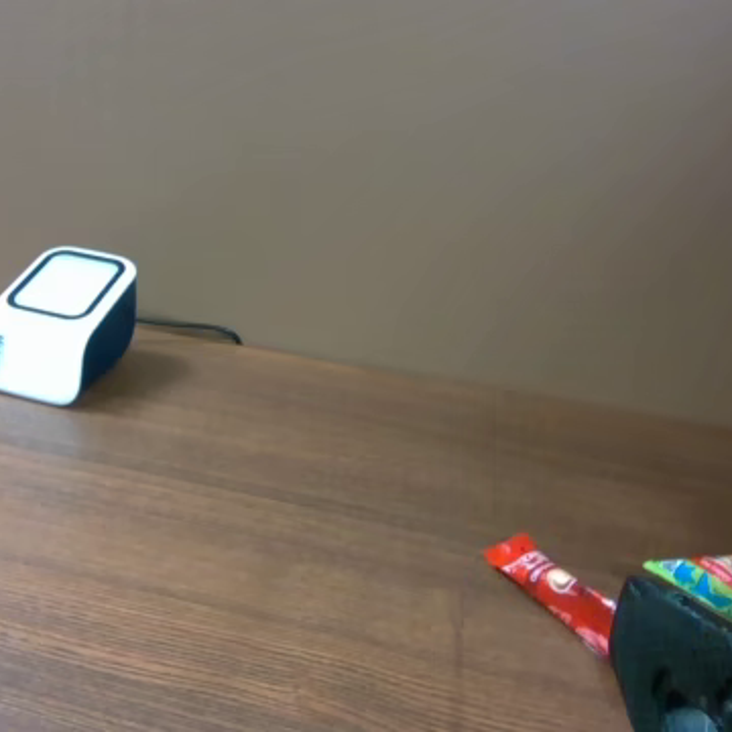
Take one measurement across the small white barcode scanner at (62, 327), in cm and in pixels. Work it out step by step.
Real size ≈ 10.0 cm
Endpoints: (15, 281), (106, 371)
Size in pixels = √((106 - 15)² + (371 - 281)²) = 128 px
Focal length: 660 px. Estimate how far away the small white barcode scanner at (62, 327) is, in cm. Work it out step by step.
Depth = focal length × real size / size in pixels = 660 × 10.0 / 128 = 51.6 cm
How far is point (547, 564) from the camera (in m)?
0.384
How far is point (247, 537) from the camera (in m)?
0.393
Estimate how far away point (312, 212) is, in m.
0.581
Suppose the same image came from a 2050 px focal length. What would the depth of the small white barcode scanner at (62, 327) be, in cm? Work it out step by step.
Depth = focal length × real size / size in pixels = 2050 × 10.0 / 128 = 160.2 cm
